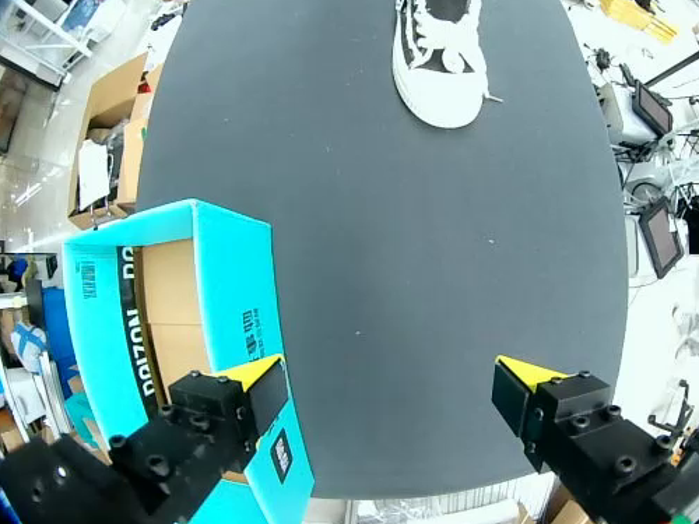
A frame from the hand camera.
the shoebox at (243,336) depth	23.1 cm
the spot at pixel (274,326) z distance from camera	30.4 cm
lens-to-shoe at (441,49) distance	23.2 cm
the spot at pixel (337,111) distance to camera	31.1 cm
